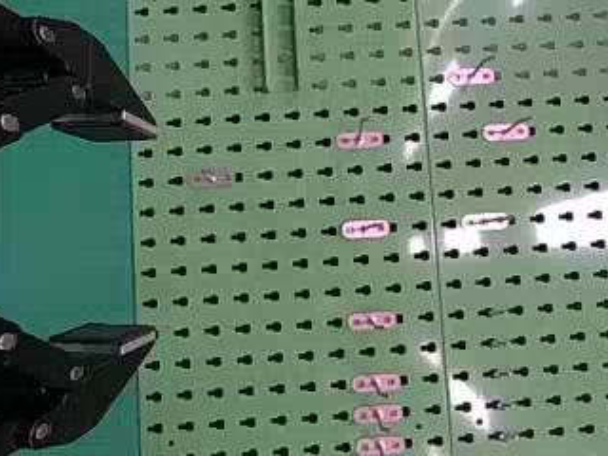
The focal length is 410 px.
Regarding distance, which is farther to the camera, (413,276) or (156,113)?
(156,113)

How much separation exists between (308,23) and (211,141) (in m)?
0.271

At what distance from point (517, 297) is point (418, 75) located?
1.389 feet

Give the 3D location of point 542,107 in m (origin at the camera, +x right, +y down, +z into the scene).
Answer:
(0.422, -0.214, 0.697)

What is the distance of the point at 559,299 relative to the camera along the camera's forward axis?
673 mm

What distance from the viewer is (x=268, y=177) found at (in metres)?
0.741

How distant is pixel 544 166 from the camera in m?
0.689

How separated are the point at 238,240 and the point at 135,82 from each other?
33.2 cm

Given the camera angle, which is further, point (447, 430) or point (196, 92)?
point (196, 92)

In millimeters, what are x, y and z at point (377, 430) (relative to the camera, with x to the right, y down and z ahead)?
(124, 340, 677)

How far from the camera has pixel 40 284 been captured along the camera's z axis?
2.100 ft

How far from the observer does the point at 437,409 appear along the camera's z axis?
0.681 metres

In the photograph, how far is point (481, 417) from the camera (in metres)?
0.668

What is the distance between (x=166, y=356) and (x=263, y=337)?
16.7 centimetres

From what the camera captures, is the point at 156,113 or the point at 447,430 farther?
the point at 156,113

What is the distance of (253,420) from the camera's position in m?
0.714

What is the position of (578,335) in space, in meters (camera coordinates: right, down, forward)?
(0.480, 0.188, 0.682)

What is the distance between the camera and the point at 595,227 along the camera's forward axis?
2.224 ft

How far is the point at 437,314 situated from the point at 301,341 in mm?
236

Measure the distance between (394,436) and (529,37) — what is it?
736 mm

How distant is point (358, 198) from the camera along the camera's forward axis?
2.388 ft
